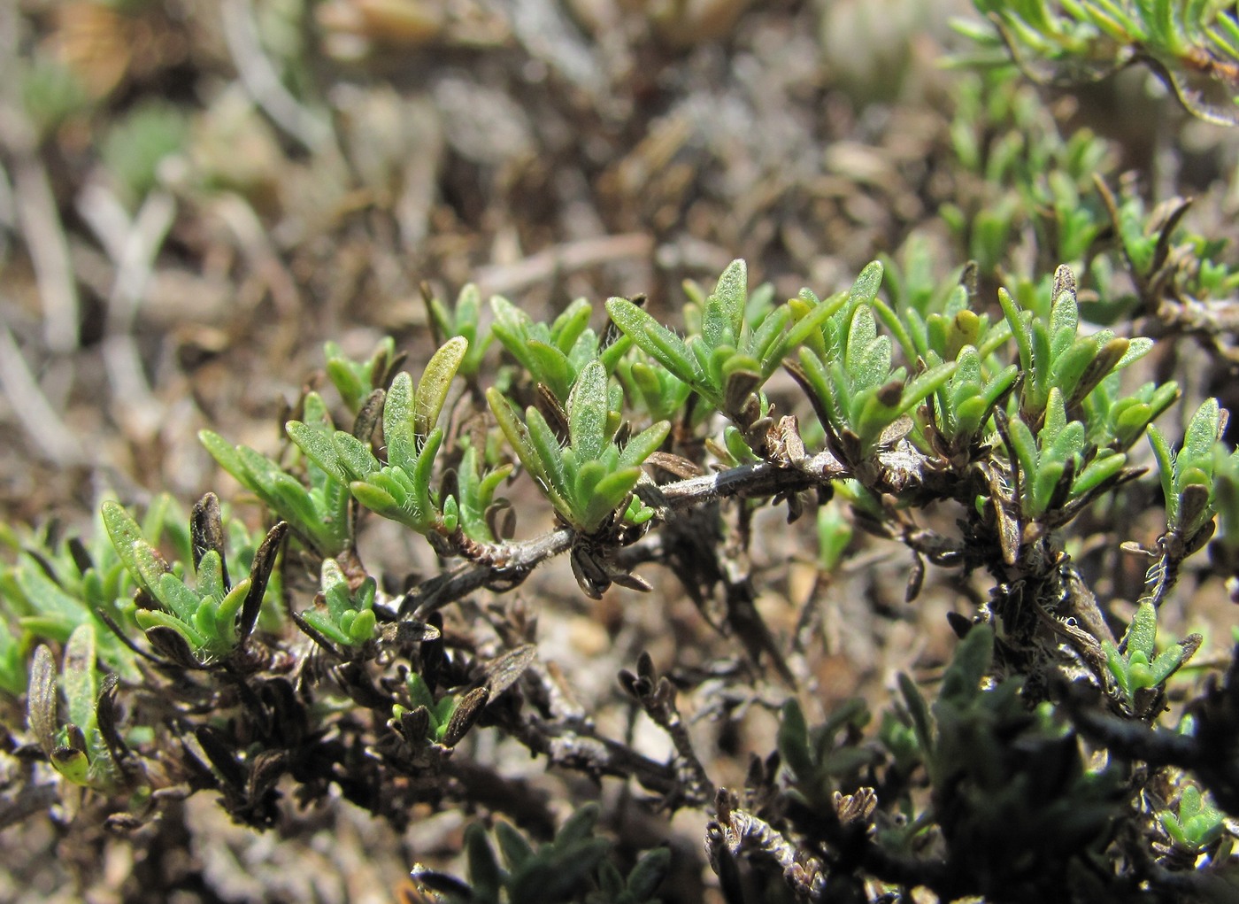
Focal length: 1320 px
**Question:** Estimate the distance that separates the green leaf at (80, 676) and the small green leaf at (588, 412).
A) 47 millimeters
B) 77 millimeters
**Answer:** A) 47 millimeters

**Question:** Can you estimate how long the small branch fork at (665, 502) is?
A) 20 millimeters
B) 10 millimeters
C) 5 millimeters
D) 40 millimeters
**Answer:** D) 40 millimeters

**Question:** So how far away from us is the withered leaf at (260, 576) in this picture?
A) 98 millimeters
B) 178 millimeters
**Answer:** A) 98 millimeters

